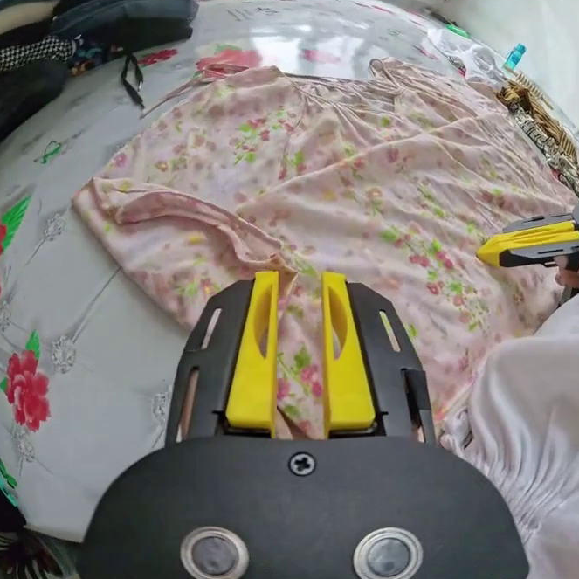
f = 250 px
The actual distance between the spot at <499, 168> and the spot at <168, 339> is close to 49.2 centimeters.
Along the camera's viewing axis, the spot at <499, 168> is 27.0 centimeters out.
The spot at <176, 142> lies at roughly 22.3 centimeters from the camera.
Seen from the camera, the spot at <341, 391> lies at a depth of 6.9 centimeters.
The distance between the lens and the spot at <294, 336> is 18.4 centimeters.
